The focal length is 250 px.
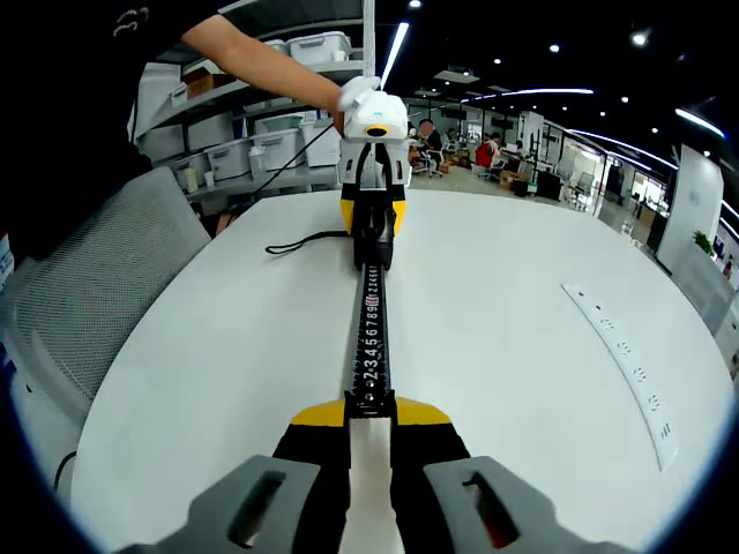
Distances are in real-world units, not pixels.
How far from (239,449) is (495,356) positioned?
213 mm

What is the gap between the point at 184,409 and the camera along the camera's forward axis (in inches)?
5.22

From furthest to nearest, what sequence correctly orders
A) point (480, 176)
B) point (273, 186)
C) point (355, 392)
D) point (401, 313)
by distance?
point (480, 176), point (273, 186), point (401, 313), point (355, 392)

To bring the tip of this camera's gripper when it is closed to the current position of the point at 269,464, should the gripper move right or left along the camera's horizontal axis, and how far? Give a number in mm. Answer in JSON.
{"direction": "left", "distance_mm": 33}

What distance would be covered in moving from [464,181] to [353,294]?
4.55m

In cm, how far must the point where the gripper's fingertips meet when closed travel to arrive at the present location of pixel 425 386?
5.6

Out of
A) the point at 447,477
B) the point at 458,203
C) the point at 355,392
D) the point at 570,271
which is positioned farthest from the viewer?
the point at 458,203

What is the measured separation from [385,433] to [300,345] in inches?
4.04

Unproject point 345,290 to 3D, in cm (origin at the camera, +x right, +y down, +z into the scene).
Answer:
(-3.1, 0.4, 26.3)

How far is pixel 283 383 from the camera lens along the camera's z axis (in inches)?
6.57

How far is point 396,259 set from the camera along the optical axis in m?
0.32

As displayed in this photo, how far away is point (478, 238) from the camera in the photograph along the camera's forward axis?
1.243 feet

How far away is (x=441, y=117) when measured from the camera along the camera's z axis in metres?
4.75

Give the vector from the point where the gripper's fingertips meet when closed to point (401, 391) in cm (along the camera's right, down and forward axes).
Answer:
(1.5, 1.5, 3.9)

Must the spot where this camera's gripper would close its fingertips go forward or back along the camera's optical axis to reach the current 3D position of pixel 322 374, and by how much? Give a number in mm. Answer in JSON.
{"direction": "forward", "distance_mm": 50}

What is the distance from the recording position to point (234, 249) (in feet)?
1.15

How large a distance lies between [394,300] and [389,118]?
194 mm

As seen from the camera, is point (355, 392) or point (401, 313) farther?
point (401, 313)

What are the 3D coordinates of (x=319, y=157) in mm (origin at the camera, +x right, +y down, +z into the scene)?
(-293, -686, 1147)

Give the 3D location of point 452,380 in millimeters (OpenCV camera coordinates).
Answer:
(59, 72, 170)

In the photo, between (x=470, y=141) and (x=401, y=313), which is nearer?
(x=401, y=313)

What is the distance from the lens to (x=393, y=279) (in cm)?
27.9

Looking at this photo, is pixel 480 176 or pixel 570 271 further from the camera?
pixel 480 176

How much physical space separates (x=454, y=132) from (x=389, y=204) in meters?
6.15

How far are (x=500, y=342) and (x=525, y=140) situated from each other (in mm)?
6857

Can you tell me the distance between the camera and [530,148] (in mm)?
3667

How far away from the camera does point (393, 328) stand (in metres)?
0.22
